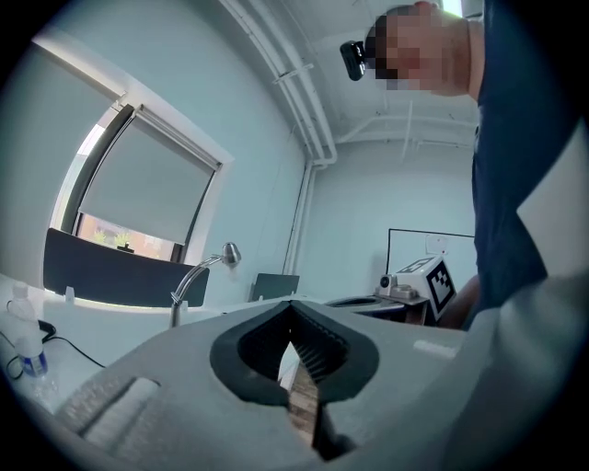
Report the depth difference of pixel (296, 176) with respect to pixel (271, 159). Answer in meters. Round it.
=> 0.5
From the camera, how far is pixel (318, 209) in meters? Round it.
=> 2.0
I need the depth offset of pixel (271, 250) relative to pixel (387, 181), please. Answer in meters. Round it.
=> -0.4
